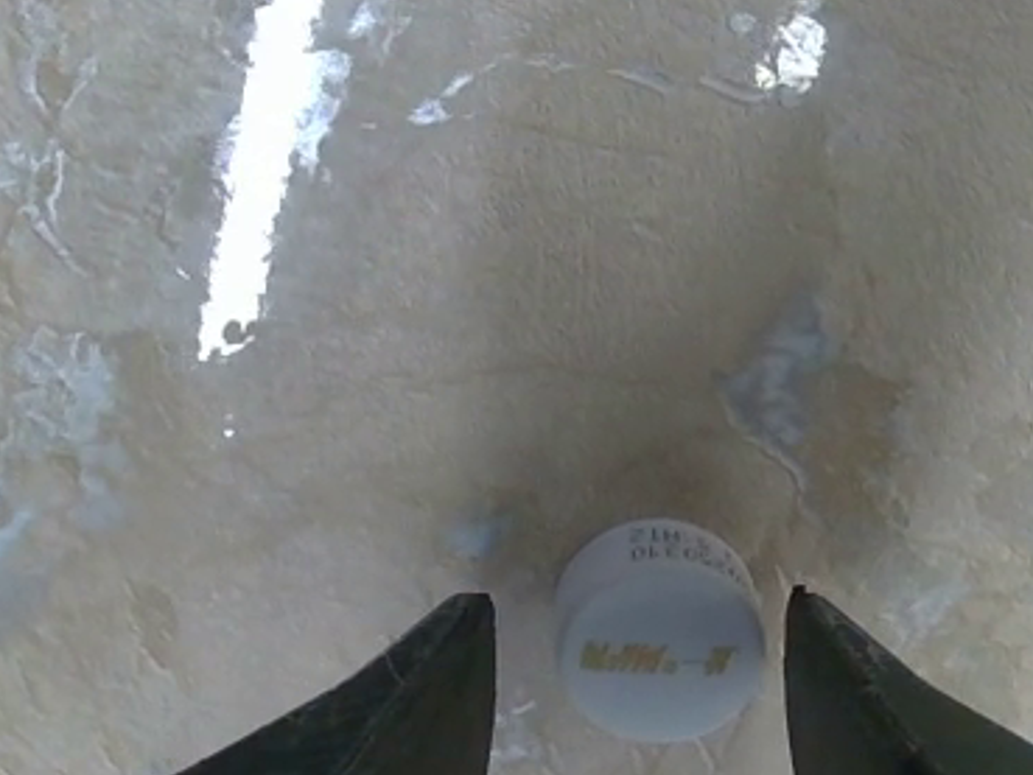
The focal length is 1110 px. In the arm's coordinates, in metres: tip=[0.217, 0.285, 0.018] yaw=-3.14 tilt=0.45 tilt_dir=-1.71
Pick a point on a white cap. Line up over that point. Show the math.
White cap: at (659, 614)
Where the gripper would land: (636, 616)
Offset right in the picture ~ 0.003 m
Offset up in the picture ~ 0.001 m
Picture right, in the arm's axes = (cos(yaw), sin(yaw)) = (cos(-3.14), sin(-3.14)) = (-1.000, -0.002)
Picture up, in the arm's axes = (-sin(yaw), cos(yaw)) = (0.002, -1.000)
Move = offset right * picture right + offset up * picture up = 0.003 * (-1.000, -0.002) + 0.001 * (0.002, -1.000) = (-0.003, -0.001) m
New position = tip + move = (0.217, 0.285) + (-0.003, -0.001) = (0.214, 0.284) m
Length of the move = sqrt((-0.003)**2 + (-0.001)**2) = 0.003 m
Lined up to begin with (within 0.02 m)? 0.003 < 0.02, so yes
